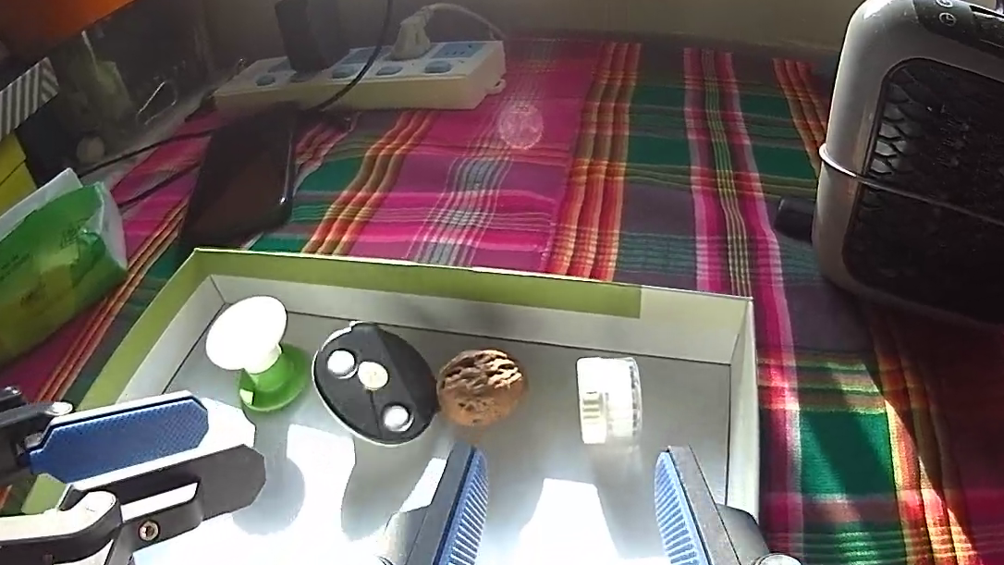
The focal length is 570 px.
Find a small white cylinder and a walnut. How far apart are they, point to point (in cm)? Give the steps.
Small white cylinder: pixel (609, 399), depth ≈ 17.4 cm
Walnut: pixel (480, 384), depth ≈ 18.1 cm
Gap across the image ≈ 4.1 cm
Depth gap = 18.1 - 17.4 = 0.7 cm
Total distance = sqrt(gap across the image^2 + depth gap^2) = sqrt(4.1^2 + 0.7^2) = 4.2 cm
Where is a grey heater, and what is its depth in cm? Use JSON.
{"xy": [963, 162], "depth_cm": 16.4}
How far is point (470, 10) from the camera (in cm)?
47.1
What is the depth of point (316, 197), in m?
0.306
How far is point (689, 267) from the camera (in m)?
0.251
